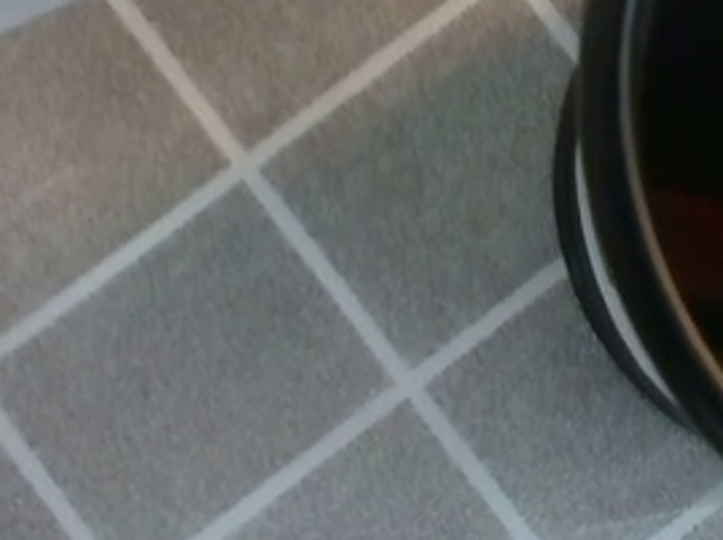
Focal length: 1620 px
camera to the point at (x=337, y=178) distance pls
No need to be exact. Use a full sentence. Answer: The point at (x=337, y=178) has a depth from the camera of 23 cm.
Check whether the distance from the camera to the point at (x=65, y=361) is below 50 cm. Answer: Yes.
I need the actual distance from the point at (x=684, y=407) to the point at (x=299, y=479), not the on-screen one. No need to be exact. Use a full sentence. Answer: A string stretched from the point at (x=684, y=407) to the point at (x=299, y=479) would measure 10 cm.
